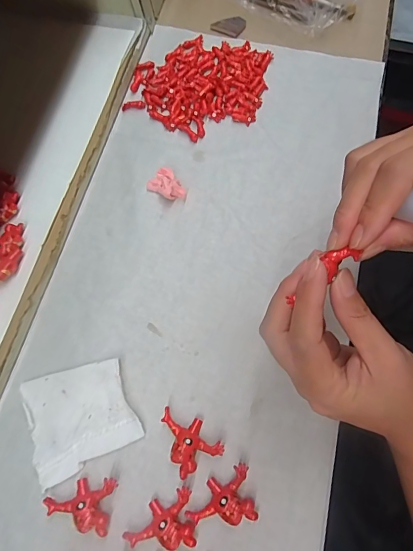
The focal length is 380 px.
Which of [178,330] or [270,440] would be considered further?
[178,330]

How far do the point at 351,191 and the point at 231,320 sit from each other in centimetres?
15.4

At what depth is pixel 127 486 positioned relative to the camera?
28.2cm

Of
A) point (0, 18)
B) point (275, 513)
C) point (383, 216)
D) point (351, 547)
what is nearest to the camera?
point (383, 216)

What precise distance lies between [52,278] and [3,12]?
0.956 feet

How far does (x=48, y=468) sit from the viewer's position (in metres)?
0.289

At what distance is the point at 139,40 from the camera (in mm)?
384

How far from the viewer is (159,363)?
12.00 inches

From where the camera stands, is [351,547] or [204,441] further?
[351,547]

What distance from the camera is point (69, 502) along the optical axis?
278mm

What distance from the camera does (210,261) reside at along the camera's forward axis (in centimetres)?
32.3

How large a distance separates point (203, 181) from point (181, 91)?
10.0 cm

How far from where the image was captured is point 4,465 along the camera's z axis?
11.61 inches

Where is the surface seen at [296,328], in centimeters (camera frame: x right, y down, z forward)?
(4.3, 2.5, 18.1)

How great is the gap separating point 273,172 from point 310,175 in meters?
0.033

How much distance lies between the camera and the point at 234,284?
315mm

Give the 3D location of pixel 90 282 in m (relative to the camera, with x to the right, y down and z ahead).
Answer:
(-0.096, 0.005, 0.330)

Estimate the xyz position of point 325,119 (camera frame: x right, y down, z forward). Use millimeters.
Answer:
(114, -148, 348)

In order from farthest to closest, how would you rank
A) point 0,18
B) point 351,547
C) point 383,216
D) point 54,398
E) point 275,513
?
point 0,18 → point 351,547 → point 54,398 → point 275,513 → point 383,216

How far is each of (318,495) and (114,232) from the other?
25.8cm

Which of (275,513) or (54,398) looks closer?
(275,513)

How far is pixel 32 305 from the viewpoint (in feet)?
1.037
